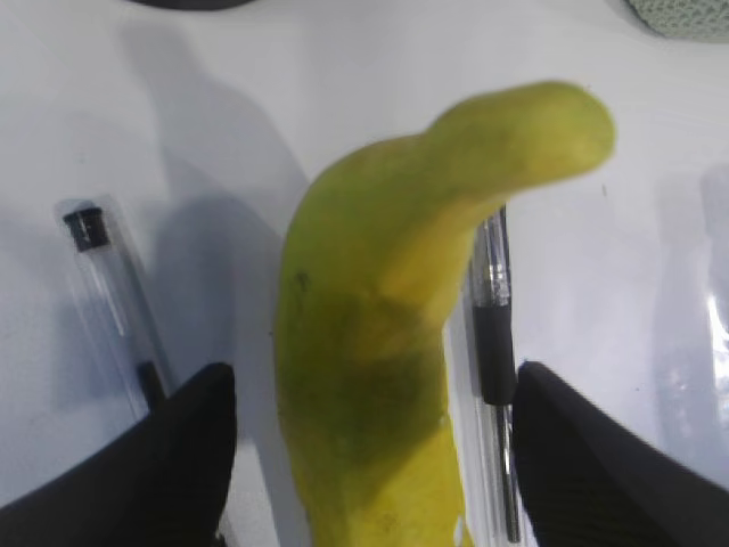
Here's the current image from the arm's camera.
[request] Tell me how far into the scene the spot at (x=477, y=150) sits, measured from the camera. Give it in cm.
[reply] 6.7 centimetres
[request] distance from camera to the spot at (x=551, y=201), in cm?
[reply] 18.8 centimetres
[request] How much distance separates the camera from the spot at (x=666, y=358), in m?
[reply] 0.209 metres
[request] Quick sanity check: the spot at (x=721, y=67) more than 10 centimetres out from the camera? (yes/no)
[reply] Yes
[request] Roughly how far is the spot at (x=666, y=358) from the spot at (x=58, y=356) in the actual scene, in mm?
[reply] 199 millimetres
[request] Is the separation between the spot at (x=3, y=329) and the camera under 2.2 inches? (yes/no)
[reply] No
